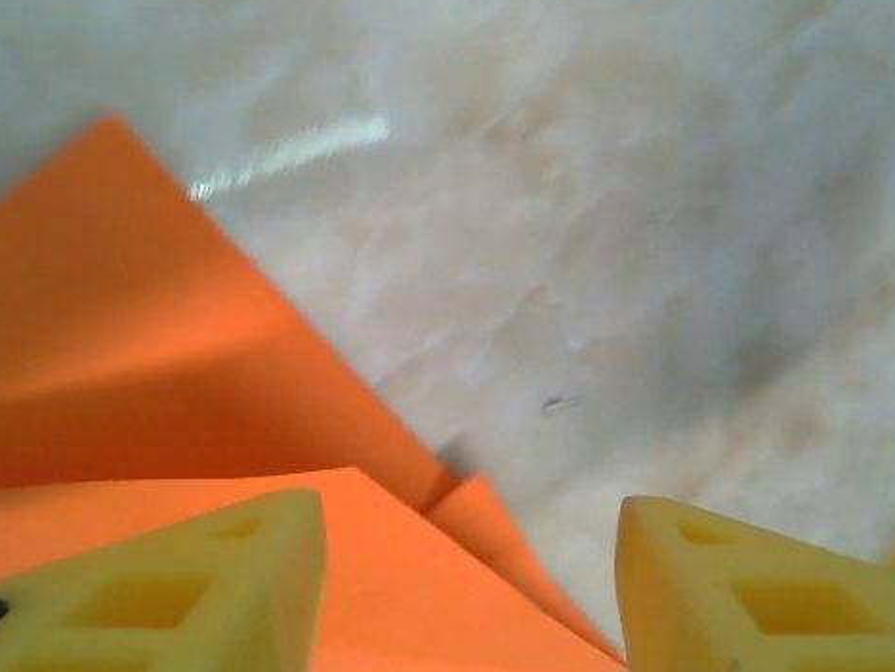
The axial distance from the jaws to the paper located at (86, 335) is 3.3 cm.
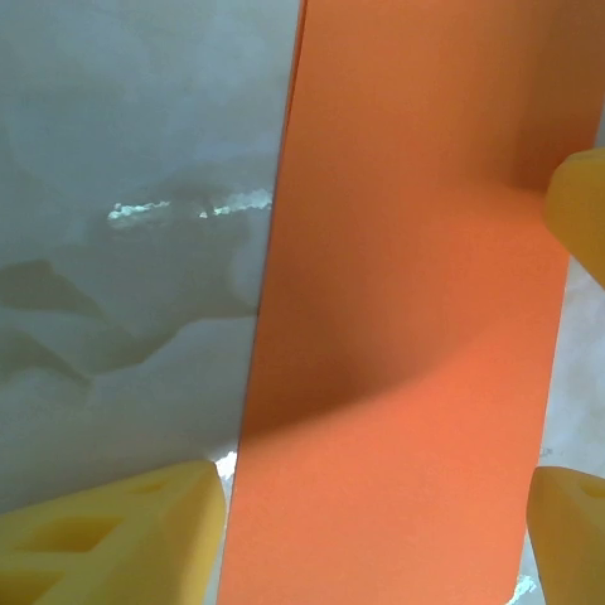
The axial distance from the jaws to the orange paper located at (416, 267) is 3.5 cm.
